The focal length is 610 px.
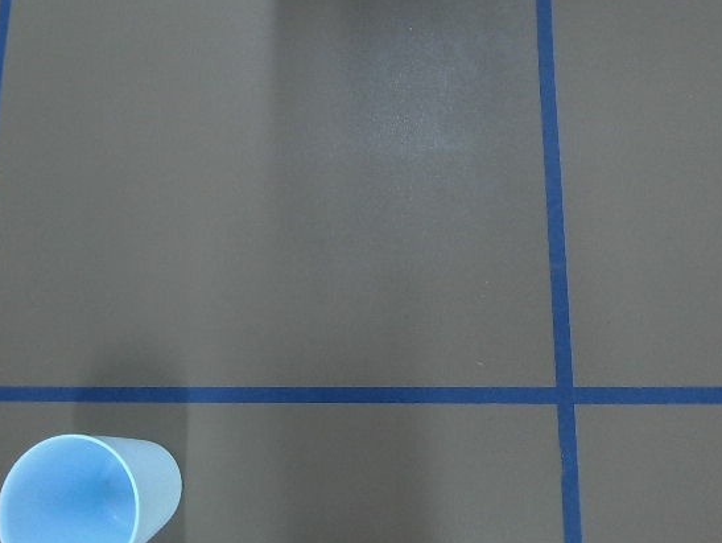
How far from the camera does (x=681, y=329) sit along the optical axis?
372mm

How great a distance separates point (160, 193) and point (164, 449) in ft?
0.56

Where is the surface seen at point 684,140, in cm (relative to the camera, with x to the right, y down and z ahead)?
(20.5, -8.3, 39.0)

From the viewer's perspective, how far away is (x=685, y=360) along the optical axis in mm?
369

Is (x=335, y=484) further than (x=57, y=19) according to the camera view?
No

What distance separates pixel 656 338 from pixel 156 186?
0.34 metres

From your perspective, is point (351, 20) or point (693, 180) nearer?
point (693, 180)

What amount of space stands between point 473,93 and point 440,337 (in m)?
0.16

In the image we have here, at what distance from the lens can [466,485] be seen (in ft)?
1.21

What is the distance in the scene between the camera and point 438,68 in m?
0.41

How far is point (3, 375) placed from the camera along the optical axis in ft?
1.34

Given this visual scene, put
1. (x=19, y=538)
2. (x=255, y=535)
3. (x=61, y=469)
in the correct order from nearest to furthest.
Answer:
(x=19, y=538)
(x=61, y=469)
(x=255, y=535)

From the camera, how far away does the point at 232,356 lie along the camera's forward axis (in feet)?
1.30

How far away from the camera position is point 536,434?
1.214 feet

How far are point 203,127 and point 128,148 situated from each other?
0.06 m

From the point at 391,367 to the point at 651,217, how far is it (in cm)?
18.8

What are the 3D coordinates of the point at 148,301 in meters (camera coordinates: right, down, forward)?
(-0.143, 0.020, 0.407)

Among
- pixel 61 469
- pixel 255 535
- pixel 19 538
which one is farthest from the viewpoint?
pixel 255 535

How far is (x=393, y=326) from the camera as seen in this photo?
0.39m

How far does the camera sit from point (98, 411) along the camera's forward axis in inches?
15.71

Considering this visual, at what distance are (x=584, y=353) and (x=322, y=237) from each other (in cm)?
17.9

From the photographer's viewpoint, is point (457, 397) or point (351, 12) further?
point (351, 12)

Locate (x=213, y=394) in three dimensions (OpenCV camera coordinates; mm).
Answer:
(-96, 80, 393)
